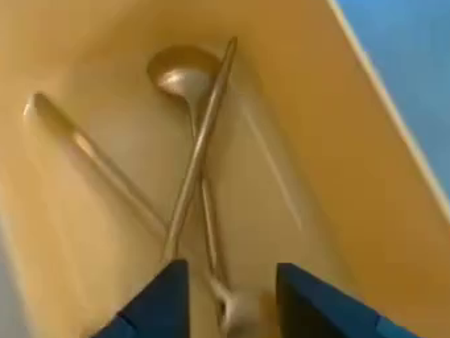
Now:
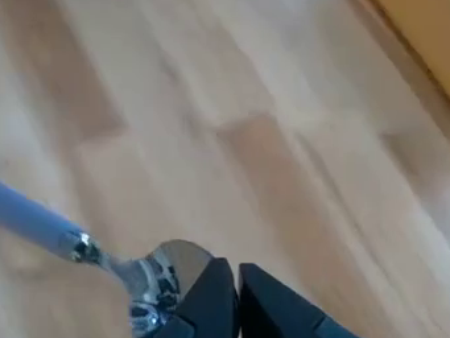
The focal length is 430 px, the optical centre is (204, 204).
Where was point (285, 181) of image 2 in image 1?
out of view
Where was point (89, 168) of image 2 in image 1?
out of view
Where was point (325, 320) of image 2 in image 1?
on the gripper
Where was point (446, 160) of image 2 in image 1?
out of view
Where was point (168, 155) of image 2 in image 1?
out of view
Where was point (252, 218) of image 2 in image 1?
out of view
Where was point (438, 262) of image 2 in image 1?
out of view
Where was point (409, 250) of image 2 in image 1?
out of view
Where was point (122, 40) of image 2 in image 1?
out of view
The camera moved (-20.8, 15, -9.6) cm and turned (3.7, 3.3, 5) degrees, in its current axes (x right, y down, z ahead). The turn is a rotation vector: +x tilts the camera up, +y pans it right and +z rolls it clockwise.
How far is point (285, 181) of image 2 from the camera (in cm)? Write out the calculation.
Same point in image 1: out of view, so can't triangulate
Depth ~ 24.2 cm
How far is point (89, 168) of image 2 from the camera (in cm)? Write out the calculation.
Same point in image 1: out of view, so can't triangulate
Depth ~ 22.8 cm
